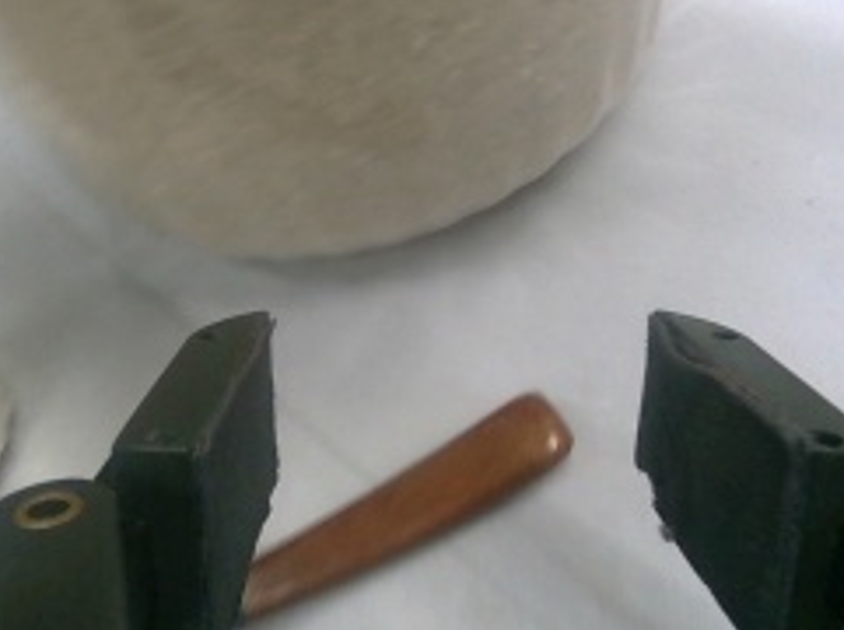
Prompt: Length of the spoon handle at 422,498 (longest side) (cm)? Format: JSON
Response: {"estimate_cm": 7.2}

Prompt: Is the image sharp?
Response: No, it's rather soft and blurry, with little fine detail.

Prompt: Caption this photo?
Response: A gripper's open dark jaws hover around a brown wooden handle, with a large beige rounded object behind it.

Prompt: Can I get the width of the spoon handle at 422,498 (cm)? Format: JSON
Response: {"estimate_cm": 1.3}

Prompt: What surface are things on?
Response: They are on a white cloth-like surface with faint creases.

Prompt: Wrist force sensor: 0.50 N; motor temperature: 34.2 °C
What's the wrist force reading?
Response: 0.50 N

